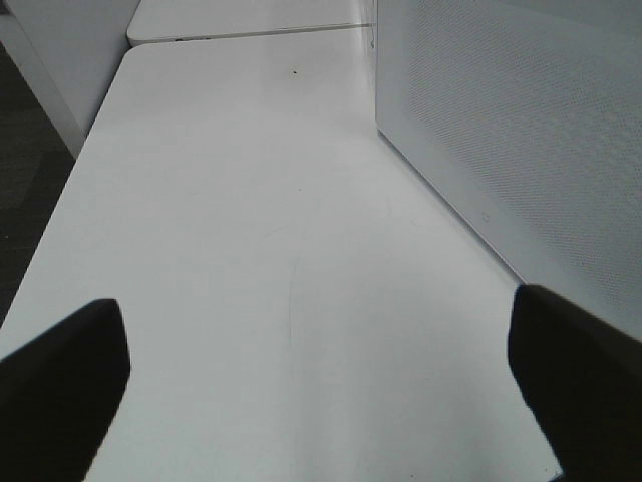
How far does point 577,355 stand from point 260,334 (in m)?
0.33

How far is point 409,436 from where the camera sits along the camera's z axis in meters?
0.34

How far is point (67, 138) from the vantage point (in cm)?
59.8

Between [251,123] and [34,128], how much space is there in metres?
1.50

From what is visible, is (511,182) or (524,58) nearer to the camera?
(524,58)

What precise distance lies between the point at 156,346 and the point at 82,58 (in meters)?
0.39

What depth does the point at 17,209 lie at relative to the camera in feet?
4.93

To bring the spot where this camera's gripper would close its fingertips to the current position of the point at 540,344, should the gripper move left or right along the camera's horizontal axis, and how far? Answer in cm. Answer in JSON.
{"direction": "right", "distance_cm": 4.8}

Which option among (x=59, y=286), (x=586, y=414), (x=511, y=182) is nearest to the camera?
(x=586, y=414)

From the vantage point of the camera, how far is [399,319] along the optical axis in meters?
0.40

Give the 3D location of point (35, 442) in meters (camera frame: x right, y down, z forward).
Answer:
(-0.048, 0.038, 0.085)

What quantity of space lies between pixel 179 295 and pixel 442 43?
0.30m

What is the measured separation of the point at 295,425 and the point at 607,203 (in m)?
0.25

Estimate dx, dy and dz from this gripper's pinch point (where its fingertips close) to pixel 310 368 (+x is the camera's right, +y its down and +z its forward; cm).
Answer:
(-0.7, 8.2, 25.9)

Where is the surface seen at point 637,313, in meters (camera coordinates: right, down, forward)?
(0.195, 0.058, 0.306)

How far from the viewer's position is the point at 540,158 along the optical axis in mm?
331

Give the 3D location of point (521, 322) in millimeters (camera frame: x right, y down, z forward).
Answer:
(47, 24, 116)

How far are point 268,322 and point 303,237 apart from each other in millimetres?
91

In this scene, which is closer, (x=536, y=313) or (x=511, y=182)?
(x=536, y=313)

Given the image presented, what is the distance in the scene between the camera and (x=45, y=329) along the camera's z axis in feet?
1.38

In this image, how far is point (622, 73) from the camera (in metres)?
0.25

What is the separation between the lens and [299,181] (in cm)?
51.2

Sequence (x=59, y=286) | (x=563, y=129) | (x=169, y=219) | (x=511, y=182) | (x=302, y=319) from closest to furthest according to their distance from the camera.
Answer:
(x=563, y=129)
(x=511, y=182)
(x=302, y=319)
(x=59, y=286)
(x=169, y=219)

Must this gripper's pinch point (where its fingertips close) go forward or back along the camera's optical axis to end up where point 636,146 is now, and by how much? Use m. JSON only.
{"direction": "forward", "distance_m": 0.142}

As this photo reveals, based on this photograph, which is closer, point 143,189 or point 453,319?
point 453,319

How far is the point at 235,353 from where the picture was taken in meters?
0.39

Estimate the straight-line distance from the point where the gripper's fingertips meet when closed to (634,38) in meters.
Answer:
0.23
